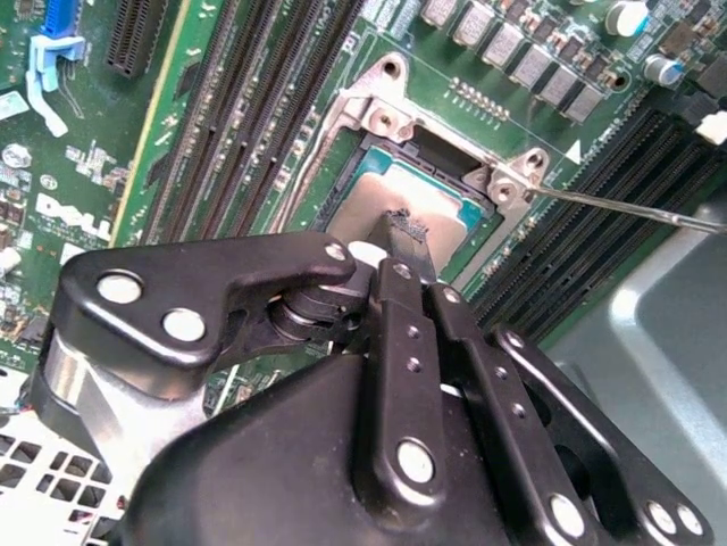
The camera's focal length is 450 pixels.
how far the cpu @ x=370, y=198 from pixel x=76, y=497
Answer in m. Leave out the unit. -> 0.221
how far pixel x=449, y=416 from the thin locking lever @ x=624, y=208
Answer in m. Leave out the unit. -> 0.072
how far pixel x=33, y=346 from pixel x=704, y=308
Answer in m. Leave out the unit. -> 0.261
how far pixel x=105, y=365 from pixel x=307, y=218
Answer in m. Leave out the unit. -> 0.100
